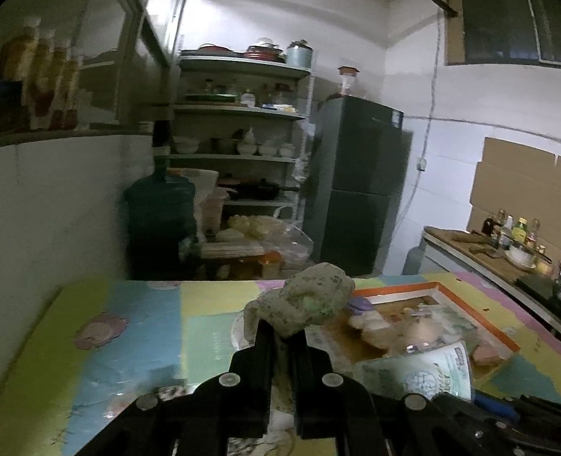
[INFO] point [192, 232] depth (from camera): 99.1 cm.
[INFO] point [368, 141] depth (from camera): 188.3 cm.
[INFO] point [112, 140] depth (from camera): 67.1 cm.
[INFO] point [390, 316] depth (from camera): 38.6 cm.
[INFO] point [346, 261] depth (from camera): 223.4 cm.
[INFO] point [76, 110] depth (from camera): 39.0 cm.
